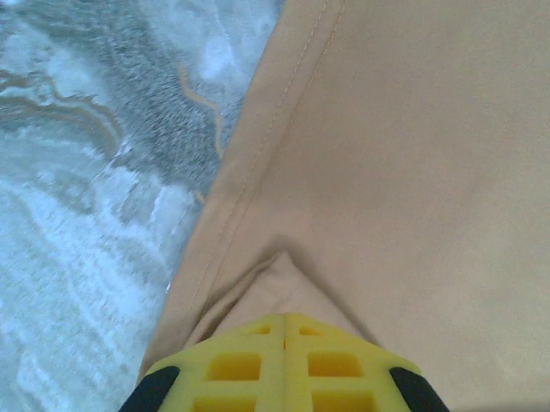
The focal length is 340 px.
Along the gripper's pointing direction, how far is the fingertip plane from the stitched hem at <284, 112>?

0.053 metres more.

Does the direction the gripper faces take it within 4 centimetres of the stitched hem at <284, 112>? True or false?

false

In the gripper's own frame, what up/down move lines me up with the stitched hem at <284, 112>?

It's 0.050 metres up in the gripper's frame.

